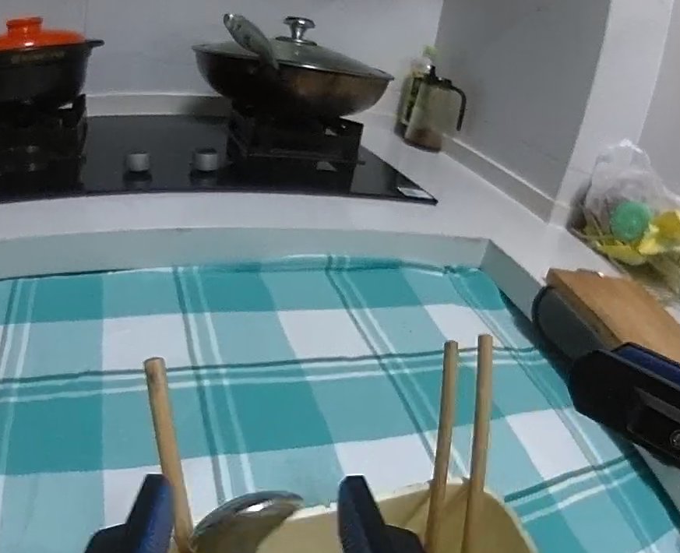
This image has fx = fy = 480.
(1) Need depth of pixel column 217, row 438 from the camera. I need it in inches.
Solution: 12.7
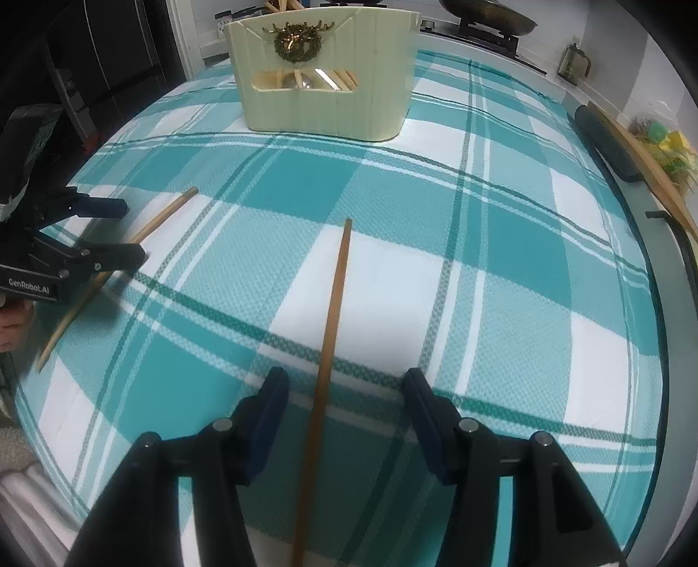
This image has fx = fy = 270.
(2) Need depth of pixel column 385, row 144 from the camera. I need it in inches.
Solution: 7.9
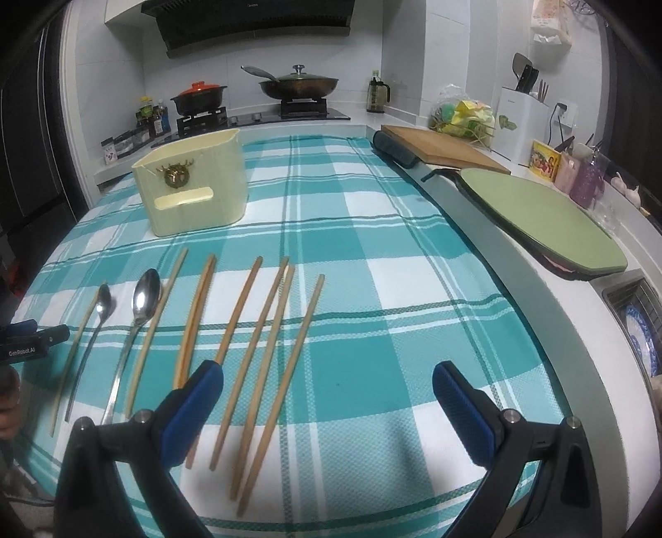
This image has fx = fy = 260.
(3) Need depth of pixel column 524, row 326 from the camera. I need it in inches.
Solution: 8.4
